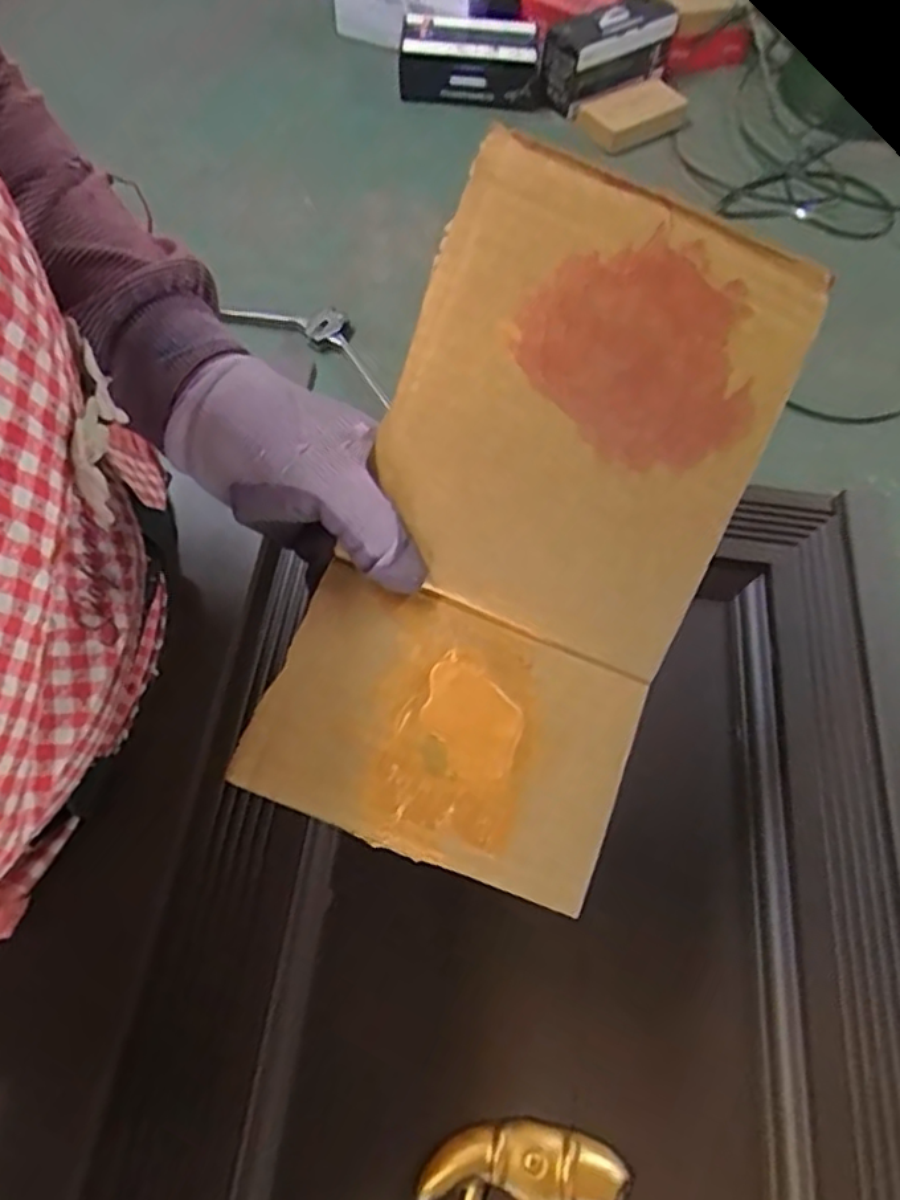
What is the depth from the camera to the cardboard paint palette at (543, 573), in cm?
33.4
